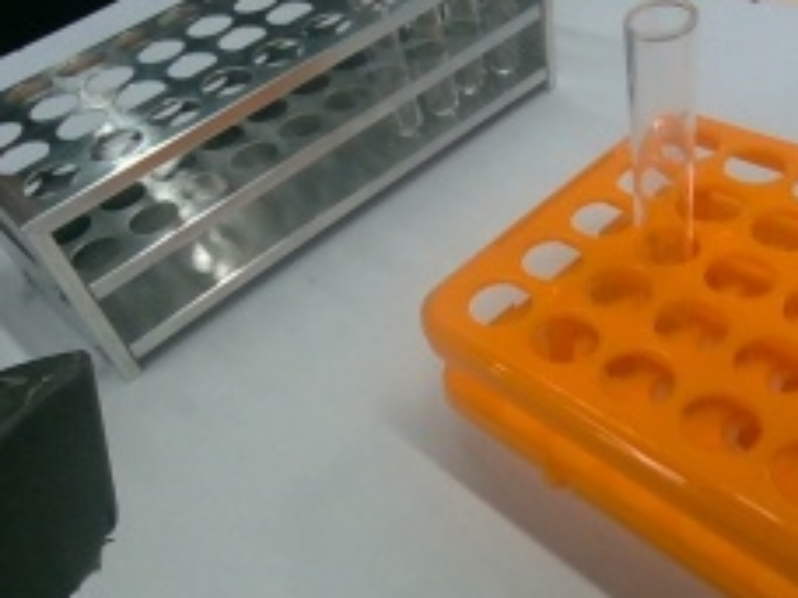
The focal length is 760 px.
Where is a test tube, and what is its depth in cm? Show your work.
Location: (663, 19)
Endpoints: (631, 129), (694, 129)
Size in the image = 694 - 631 = 63 px
Actual size ≈ 1.4 cm
Depth = focal length × actual size / size in the image = 760 × 1.4 / 63 = 16.9 cm
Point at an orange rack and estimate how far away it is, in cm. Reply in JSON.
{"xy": [673, 379], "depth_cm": 18.1}
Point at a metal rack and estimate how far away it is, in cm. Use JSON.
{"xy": [166, 162], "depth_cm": 25.1}
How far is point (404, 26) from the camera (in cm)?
30.6
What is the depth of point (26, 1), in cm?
74.2
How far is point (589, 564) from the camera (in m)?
0.20
